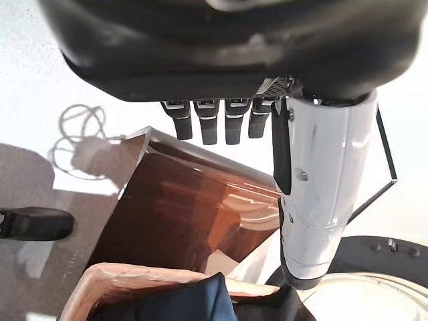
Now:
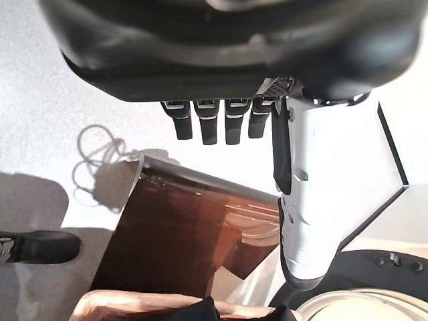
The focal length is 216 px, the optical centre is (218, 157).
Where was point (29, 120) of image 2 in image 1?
[20, 90]
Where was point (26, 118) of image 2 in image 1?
[16, 88]
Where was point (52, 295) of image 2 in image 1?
[44, 273]
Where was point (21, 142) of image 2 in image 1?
[10, 113]
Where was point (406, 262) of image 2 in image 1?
[403, 248]
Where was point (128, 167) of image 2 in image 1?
[124, 146]
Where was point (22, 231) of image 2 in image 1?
[12, 206]
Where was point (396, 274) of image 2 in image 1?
[393, 259]
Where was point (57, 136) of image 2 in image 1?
[50, 110]
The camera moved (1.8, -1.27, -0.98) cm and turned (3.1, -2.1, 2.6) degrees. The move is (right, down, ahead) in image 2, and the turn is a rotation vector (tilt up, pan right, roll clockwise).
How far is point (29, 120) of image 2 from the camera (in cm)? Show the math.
Same point in image 1: (20, 90)
Lens distortion: small
Corrected for the turn = (20, 90) rotated by (-3.1, 2.1, -2.6) degrees = (34, 113)
Disparity in y = 113 - 120 = -7 px, too small to triangulate
Estimated depth ≈ 43.9 cm
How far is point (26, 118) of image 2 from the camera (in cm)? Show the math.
Same point in image 1: (16, 88)
Lens distortion: small
Corrected for the turn = (16, 88) rotated by (-3.1, 2.1, -2.6) degrees = (31, 111)
Disparity in y = 111 - 118 = -7 px, too small to triangulate
Estimated depth ≈ 43.7 cm
